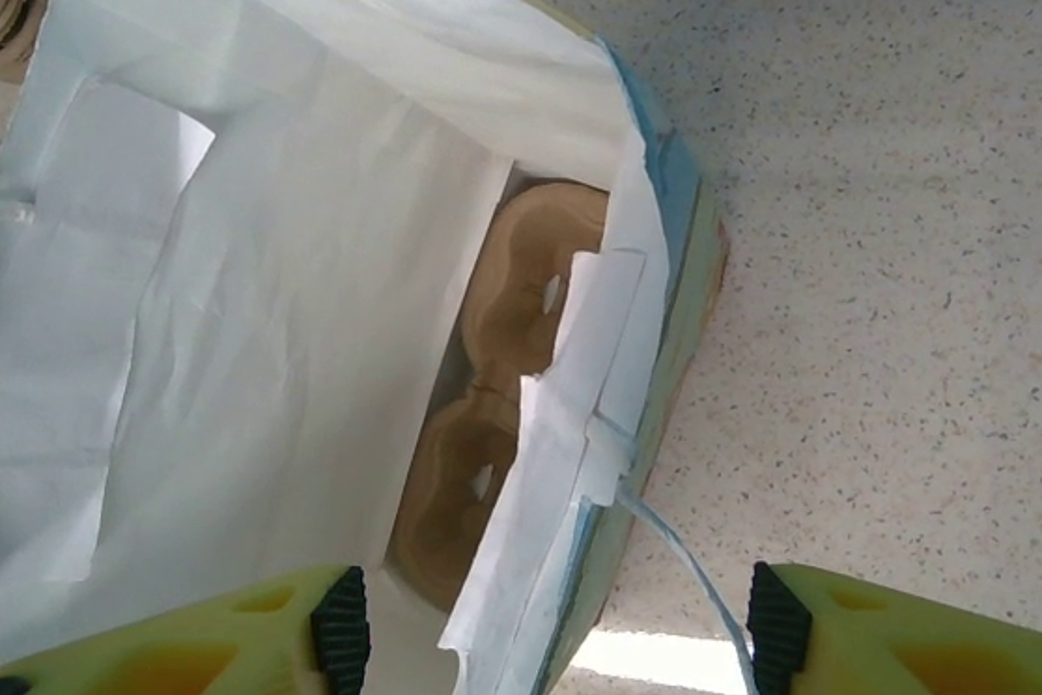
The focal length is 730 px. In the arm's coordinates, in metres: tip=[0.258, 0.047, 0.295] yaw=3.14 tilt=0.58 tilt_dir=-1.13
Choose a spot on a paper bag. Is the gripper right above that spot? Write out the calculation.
Paper bag: pixel (282, 245)
Where the gripper would land: (708, 428)
Offset right in the image ≈ -0.130 m
Offset up in the image ≈ 0.073 m
Image right, in the arm's axes = (cos(yaw), sin(yaw)) = (cos(3.14), sin(3.14)) = (-1.000, 0.002)
Image up, in the arm's axes = (-sin(yaw), cos(yaw)) = (-0.002, -1.000)
Move = offset right × image right + offset up × image up = -0.130 × (-1.000, 0.002) + 0.073 × (-0.002, -1.000) = (0.130, -0.073) m
New position = tip + move = (0.258, 0.047) + (0.130, -0.073) = (0.388, -0.026) m
Distance to move = √(0.130² + (-0.073)²) = 0.149 m
Lined up (within 0.02 m)? 0.149 ≥ 0.02, so no
